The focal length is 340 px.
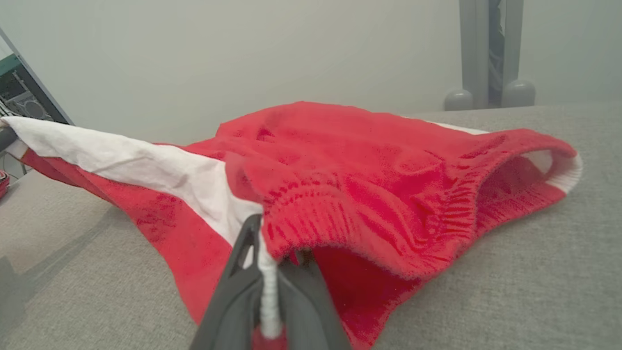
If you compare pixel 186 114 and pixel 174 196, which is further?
pixel 186 114

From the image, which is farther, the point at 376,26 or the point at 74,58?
the point at 74,58

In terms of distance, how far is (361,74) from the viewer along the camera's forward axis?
1.889 ft

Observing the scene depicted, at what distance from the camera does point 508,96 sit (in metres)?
0.536

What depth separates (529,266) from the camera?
0.501 ft

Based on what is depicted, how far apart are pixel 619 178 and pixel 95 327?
28.9cm

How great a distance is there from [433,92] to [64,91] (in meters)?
0.880

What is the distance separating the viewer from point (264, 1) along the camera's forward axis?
54.4 cm

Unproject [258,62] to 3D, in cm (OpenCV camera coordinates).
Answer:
(-9.5, -20.1, 61.7)

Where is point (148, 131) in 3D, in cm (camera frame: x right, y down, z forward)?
(-41.2, -11.0, 83.2)

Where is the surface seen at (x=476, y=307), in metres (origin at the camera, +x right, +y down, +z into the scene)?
(0.065, 0.053, 0.142)

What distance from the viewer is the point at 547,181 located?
0.181 m

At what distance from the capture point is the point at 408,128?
0.783 ft

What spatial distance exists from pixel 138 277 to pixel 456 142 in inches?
8.31

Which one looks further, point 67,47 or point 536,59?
point 67,47

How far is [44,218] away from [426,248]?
37.0cm

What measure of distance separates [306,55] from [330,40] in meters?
0.047

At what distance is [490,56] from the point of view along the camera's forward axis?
51.4cm

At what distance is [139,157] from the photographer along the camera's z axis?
0.211 m

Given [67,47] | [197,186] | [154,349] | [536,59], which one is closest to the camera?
[154,349]

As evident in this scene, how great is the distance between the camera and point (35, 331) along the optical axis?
192 millimetres

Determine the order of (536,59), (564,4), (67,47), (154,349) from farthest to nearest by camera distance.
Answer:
(67,47), (536,59), (564,4), (154,349)

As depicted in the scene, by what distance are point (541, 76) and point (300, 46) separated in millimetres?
346
